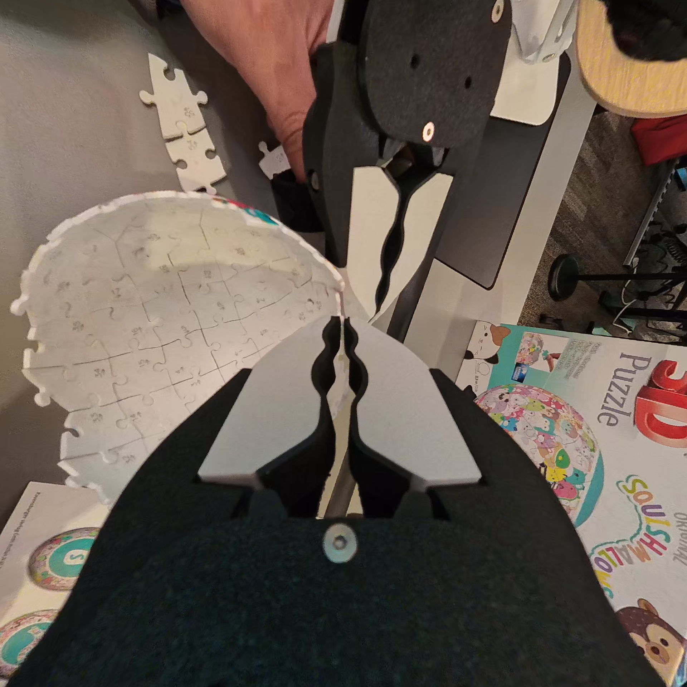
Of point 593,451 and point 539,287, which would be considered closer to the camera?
point 593,451

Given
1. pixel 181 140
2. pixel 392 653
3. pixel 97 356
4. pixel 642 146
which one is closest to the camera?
pixel 392 653

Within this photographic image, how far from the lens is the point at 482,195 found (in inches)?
11.24

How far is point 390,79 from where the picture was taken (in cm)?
9.4

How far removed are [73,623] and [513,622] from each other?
0.213ft

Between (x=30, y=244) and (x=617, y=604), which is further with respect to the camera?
(x=617, y=604)

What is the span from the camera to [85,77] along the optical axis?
146 mm

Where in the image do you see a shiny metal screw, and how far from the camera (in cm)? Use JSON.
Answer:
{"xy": [339, 545], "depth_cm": 5.2}

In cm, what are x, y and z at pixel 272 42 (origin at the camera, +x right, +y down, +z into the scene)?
(-2.8, -11.8, 11.3)

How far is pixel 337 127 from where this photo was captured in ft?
0.319

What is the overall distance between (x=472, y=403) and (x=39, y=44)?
0.248 m

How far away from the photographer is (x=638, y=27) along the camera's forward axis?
6.1cm

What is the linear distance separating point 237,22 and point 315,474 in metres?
0.164

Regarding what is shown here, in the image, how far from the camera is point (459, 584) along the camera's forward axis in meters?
0.045

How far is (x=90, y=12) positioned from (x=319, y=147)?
6.19 inches

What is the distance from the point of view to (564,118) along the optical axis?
1.047 ft

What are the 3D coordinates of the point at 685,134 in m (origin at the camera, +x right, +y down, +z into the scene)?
(1.773, -1.084, 1.496)

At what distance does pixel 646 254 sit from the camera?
1857 millimetres
